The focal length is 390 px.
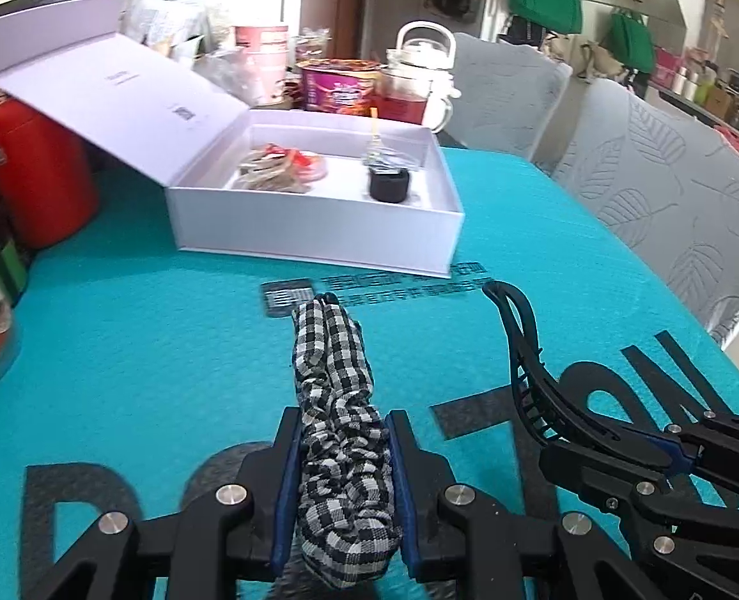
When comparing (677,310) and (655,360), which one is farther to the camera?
(677,310)

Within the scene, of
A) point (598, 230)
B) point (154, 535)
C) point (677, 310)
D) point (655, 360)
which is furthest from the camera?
point (598, 230)

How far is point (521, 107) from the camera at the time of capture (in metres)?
0.736

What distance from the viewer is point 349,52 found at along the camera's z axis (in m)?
3.450

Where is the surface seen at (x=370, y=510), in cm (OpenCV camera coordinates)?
(0.1, 5.0, 8.4)

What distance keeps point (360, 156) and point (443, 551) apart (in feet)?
1.487

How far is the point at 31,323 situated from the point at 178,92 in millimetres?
272

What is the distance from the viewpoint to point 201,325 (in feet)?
0.781

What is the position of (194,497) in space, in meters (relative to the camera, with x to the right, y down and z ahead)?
(-0.082, 0.093, 0.155)

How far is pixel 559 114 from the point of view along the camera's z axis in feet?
6.243

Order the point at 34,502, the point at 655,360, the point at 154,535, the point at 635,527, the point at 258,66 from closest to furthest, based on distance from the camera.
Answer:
the point at 154,535
the point at 635,527
the point at 34,502
the point at 655,360
the point at 258,66

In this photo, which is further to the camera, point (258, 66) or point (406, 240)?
point (258, 66)

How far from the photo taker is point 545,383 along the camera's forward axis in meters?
0.146

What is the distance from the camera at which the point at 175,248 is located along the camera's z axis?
0.295 metres

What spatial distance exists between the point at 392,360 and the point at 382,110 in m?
0.436

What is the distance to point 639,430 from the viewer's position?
12.7 centimetres

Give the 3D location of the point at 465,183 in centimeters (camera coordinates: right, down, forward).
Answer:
(11.8, -14.1, 45.3)

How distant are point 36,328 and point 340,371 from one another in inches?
10.01

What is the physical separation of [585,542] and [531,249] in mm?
340

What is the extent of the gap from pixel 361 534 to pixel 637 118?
69.7cm

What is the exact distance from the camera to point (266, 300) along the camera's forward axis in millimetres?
263

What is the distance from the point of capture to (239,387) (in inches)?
8.14

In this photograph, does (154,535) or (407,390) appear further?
(407,390)
